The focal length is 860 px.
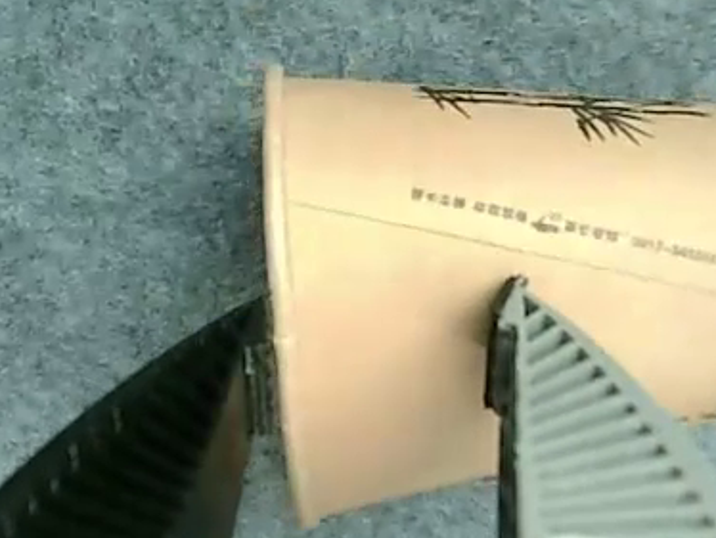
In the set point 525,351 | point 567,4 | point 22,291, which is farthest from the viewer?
point 22,291

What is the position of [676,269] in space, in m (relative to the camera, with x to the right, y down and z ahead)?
(0.048, 0.000, 0.133)

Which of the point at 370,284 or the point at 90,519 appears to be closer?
the point at 90,519

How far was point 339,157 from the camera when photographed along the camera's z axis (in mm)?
125

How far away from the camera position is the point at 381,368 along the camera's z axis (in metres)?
0.126

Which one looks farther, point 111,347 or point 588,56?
point 111,347

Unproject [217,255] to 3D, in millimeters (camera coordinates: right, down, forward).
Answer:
(-28, -3, 171)

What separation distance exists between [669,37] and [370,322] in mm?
75

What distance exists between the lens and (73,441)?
99 millimetres

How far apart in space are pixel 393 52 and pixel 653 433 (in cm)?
8.1

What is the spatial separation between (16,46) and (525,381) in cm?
10.7

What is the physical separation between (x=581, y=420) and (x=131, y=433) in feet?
0.170

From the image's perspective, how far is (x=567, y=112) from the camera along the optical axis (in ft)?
0.456

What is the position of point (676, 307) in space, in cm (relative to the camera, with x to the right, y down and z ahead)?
(4.8, 0.6, 13.4)

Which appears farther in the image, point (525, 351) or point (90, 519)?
point (525, 351)

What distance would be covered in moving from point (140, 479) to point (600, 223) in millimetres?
75

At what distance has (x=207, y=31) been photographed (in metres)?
0.149

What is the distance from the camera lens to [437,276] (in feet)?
0.411

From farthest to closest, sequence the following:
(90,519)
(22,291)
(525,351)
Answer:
(22,291) → (525,351) → (90,519)

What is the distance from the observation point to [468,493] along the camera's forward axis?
19.7 centimetres

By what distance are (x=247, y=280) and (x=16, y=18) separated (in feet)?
0.215

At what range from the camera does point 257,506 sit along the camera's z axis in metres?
0.200

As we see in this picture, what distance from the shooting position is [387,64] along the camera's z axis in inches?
5.99
